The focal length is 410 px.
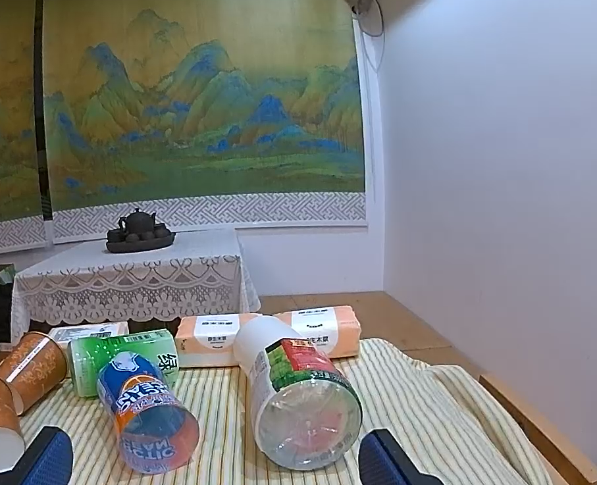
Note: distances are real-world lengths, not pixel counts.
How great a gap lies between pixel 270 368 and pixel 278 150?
1598 millimetres

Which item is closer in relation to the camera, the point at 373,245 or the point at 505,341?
the point at 505,341

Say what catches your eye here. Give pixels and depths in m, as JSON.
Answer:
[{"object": "red-green label", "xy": [302, 362], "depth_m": 0.304}, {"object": "green cup", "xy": [88, 366], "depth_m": 0.361}, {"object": "blue-orange cup", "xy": [150, 418], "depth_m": 0.262}]

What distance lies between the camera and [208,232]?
165.2 centimetres

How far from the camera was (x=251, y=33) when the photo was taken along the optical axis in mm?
1720

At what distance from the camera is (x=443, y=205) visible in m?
1.39

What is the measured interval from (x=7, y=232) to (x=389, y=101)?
1.90 m

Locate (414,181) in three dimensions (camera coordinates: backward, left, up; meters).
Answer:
(-1.611, -0.478, 0.257)

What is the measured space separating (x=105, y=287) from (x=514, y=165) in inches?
47.41

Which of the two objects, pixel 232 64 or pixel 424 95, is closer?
pixel 424 95

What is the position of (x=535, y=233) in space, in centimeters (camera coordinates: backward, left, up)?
(-91.7, -61.2, 5.2)

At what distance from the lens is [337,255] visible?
1945 mm

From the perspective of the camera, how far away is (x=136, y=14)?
1.60 meters

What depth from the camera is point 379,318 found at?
5.217ft

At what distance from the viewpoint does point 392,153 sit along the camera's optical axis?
179.4 cm

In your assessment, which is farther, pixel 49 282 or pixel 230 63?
pixel 230 63

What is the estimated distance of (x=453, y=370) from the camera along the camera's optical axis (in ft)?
1.60

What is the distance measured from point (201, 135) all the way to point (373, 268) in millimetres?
1019
